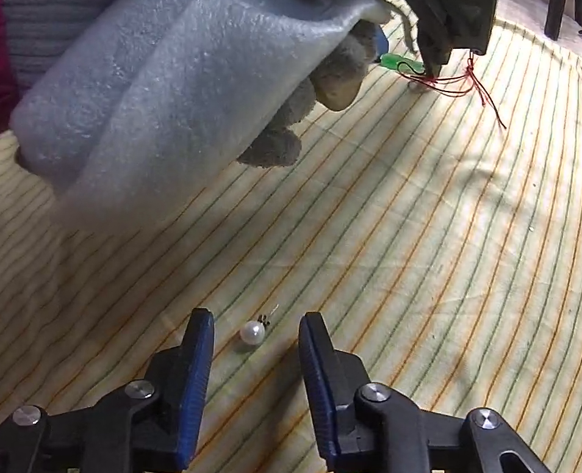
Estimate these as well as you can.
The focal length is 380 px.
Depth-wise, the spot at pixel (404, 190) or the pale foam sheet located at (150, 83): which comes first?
pale foam sheet located at (150, 83)
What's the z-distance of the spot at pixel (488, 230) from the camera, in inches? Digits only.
5.9
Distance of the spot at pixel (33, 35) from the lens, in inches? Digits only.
2.3
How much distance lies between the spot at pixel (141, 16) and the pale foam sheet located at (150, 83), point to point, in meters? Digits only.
0.015
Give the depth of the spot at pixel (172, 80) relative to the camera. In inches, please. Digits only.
2.5
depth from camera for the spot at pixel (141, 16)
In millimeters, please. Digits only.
59
